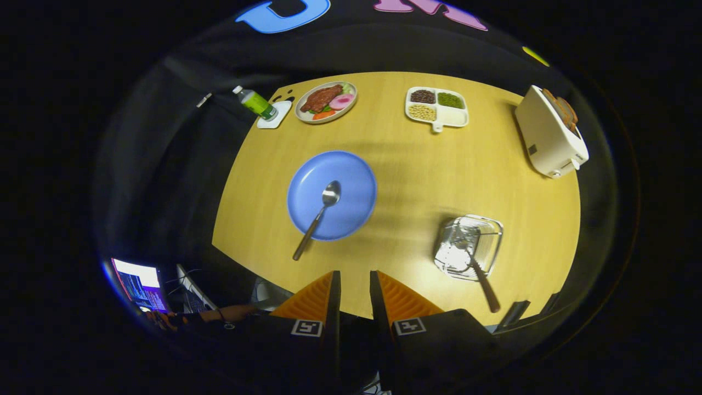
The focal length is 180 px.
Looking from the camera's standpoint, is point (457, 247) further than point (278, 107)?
No

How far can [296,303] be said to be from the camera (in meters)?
0.088

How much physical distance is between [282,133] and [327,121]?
0.552 ft

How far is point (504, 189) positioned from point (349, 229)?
0.347m

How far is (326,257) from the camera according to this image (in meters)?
0.374

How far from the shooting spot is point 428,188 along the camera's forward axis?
338 millimetres

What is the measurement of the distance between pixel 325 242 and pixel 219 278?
1.159 meters

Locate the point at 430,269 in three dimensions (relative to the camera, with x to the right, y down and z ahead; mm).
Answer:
(142, 142, 302)

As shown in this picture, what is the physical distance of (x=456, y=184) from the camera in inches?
12.64

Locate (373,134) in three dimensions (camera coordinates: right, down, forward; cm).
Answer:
(4.3, -19.4, 40.4)

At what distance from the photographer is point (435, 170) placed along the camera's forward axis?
0.340m

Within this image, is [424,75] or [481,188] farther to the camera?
[424,75]

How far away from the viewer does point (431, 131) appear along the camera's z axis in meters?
0.360

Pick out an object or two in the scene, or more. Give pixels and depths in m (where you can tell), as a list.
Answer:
- wire cutlery holder [468, 247]
- blue plate [354, 192]: 0.374 m
- spoon [320, 215]: 0.368 m

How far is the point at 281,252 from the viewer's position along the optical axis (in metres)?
0.411

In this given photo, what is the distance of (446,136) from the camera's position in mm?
348

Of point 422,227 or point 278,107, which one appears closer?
point 422,227

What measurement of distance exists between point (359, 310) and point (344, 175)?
343 mm
